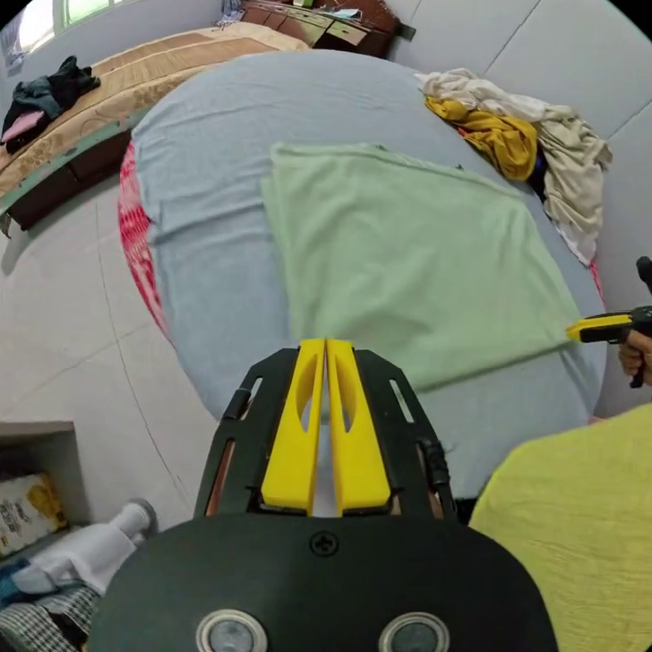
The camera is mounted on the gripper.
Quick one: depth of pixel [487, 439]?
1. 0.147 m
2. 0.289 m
2. 0.289 m
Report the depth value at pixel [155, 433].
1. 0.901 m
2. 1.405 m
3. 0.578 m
1. 0.901 m
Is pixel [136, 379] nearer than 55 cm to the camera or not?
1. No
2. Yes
1. No
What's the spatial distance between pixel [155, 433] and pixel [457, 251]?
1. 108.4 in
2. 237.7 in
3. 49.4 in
3. 49.4 in
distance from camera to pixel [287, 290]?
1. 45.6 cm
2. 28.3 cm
2. 28.3 cm
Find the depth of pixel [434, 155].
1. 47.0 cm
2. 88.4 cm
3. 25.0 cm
1. 47.0 cm
